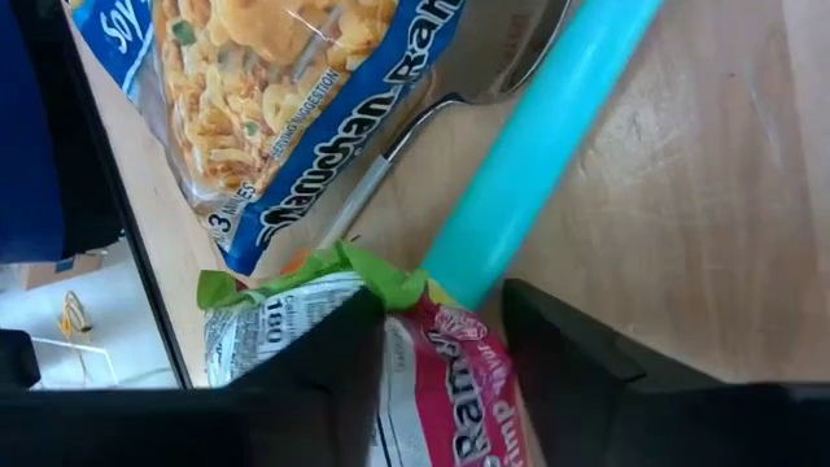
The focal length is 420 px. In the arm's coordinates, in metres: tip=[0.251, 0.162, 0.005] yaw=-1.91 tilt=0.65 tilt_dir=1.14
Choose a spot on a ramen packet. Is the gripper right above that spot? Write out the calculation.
Ramen packet: pixel (266, 82)
Spot straight below the gripper: (453, 302)
Offset right in the image ≈ -0.024 m
Offset up in the image ≈ 0.053 m
Image right, in the arm's axes = (cos(yaw), sin(yaw)) = (cos(-1.91), sin(-1.91)) = (-0.333, -0.943)
Image up, in the arm's axes = (-sin(yaw), cos(yaw)) = (0.943, -0.333)
Move = offset right × image right + offset up × image up = -0.024 × (-0.333, -0.943) + 0.053 × (0.943, -0.333) = (0.058, 0.005) m
Target = tip + move = (0.251, 0.162) + (0.058, 0.005) = (0.309, 0.167) m
Distance to move = √(0.058² + 0.005²) = 0.058 m
Lined up (within 0.02 m)? 0.058 ≥ 0.02, so no
